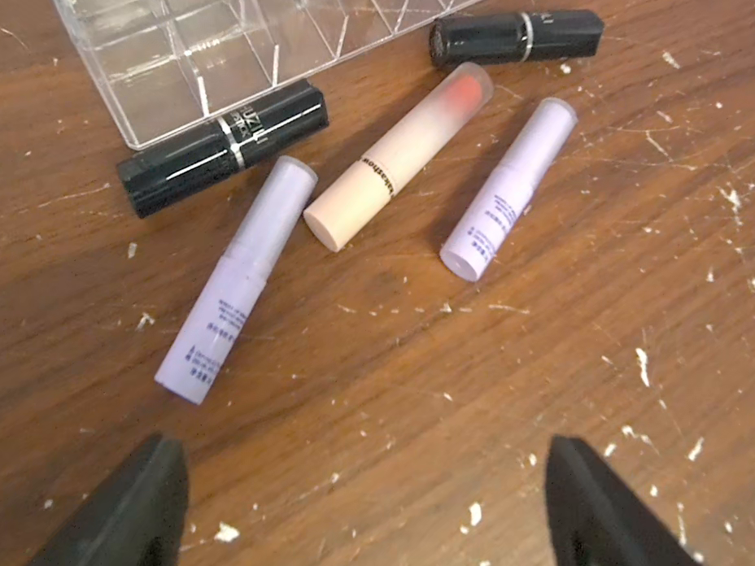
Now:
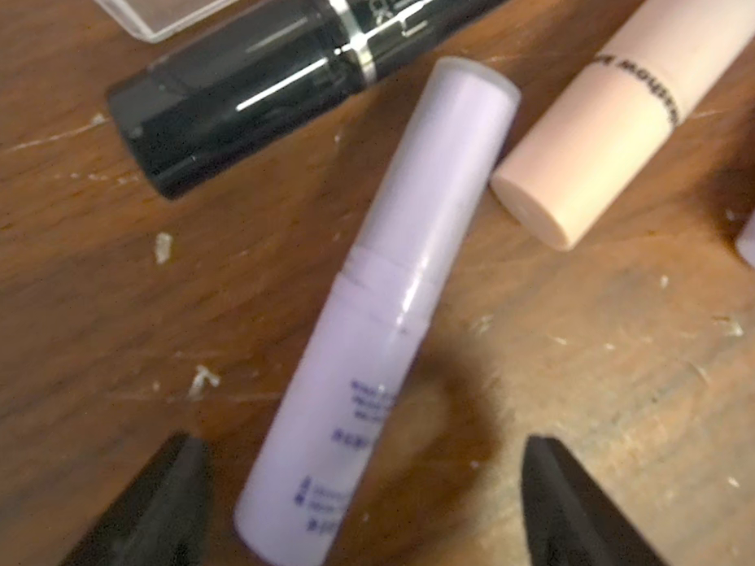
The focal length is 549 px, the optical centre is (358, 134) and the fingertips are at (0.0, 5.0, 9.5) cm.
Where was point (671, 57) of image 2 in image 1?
[388, 159]
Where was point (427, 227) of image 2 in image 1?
[267, 233]
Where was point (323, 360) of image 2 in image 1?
[208, 294]
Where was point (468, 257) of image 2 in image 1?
[294, 257]
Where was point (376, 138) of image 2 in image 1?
[247, 197]
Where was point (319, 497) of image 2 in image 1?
[198, 357]
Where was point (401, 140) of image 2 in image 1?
[258, 194]
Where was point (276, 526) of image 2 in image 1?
[175, 371]
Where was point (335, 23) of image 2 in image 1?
[224, 139]
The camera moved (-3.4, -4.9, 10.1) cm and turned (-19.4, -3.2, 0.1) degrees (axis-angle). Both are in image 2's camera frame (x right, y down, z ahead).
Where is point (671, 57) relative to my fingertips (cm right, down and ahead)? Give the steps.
Match in image 1: (388, 159)
Lens distortion: small
With the camera's turn undone = (388, 159) rotated by (19.4, 3.2, -0.1) degrees = (421, -32)
Disparity in x = 421 − 671 = -250 px
Pixels from centre = 421 − 358 = 63 px
Depth = (focal length × move right − pixels from centre × move ahead) ÷ disparity = (549 × (-3.4) − 63 × 10.1) ÷ (-250) = (-1866.6 − 636.3) ÷ (-250) = -2502.9 ÷ (-250) = 10.0 cm
Right of the camera = (x − centre x) × depth ÷ focal length = (671 − 358) × 10.0 ÷ 549 = 5.7 cm
Down from the camera = (y − centre y) × depth ÷ focal length = (57 − 134) × 10.0 ÷ 549 = -1.4 cm
From the fingertips = (right, down, depth) − fingertips = (5.7, -1.4, 10.0) − (0.0, 5.0, 9.5) = (5.7, -6.4, 0.5) cm
If I closed now, would that point be between the fingertips? no
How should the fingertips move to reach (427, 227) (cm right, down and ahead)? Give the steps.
Match in image 1: (267, 233)
Lens distortion: small
With the camera's turn undone = (267, 233) rotated by (19.4, 3.2, -0.1) degrees = (299, 45)
Disparity in y = 45 − 227 = -182 px
Pixels from centre = 45 − 134 = -89 px
Depth = (focal length × move down − pixels from centre × move ahead) ÷ disparity = (549 × (-4.9) − (-89) × 10.1) ÷ (-182) = (-2690.1 − (-898.9)) ÷ (-182) = -1791.2 ÷ (-182) = 9.8 cm
Right of the camera ≈ 1.2 cm
Down from the camera ≈ 1.5 cm
From the fingertips = (right, down, depth) − fingertips = (1.2, 1.5, 9.8) − (0.0, 5.0, 9.5) = (1.2, -3.5, 0.3) cm
If I closed now, would that point be between the fingertips? no
